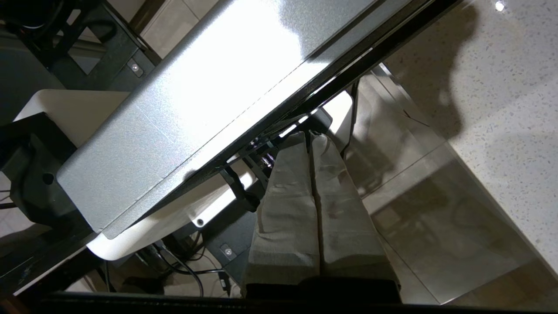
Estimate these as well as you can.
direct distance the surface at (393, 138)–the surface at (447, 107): 84.1 cm
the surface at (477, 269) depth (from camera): 112.9 cm
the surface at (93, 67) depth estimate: 43.0 cm
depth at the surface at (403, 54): 30.8 cm
